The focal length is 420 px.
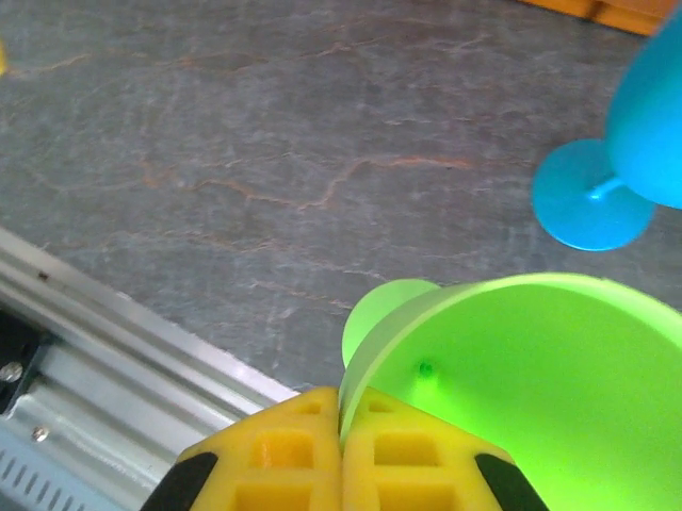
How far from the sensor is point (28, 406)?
31.1cm

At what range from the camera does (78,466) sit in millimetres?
299

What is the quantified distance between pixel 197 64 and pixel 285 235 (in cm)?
16.1

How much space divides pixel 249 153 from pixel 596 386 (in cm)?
27.0

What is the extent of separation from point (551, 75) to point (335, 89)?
0.152 m

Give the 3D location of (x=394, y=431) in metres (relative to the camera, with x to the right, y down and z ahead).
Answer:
(0.009, 0.031, 0.071)

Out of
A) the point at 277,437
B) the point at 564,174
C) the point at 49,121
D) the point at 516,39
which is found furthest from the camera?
the point at 49,121

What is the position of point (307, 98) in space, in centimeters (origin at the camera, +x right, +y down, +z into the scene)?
(-2.9, -11.5, 31.2)

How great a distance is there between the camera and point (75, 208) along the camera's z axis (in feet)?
1.084

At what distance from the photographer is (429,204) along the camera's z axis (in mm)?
287

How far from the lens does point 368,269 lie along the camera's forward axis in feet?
0.942

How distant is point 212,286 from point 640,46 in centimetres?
34.1

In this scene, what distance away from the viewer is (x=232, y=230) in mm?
307

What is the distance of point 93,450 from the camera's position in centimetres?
29.9

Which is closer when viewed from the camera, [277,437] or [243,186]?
[277,437]

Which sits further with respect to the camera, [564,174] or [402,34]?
[402,34]

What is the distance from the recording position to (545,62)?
0.947 feet
